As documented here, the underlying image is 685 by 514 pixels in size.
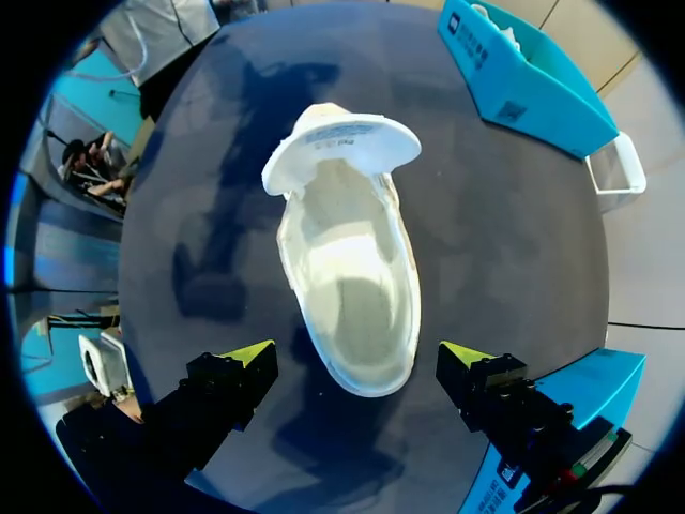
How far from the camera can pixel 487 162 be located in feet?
0.841

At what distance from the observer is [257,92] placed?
0.267 m

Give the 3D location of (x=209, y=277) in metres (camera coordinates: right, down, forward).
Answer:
(-0.186, 0.018, 0.239)

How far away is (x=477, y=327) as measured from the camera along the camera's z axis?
236 millimetres

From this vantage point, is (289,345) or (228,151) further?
(228,151)

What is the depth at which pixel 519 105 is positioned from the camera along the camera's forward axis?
20.4 cm

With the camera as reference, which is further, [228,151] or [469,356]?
[228,151]

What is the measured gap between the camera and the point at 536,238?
0.247 m

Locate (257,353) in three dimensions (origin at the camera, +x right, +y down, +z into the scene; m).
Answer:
(-0.044, 0.040, 0.087)

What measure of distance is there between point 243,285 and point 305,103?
267mm

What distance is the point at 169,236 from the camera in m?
0.244

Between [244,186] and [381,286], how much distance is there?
20.8 centimetres

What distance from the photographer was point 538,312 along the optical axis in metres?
0.237

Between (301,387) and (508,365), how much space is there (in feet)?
0.751

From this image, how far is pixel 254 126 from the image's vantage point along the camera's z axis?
0.260 metres

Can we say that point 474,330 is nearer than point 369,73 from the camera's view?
Yes

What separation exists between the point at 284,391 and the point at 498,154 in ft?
1.415
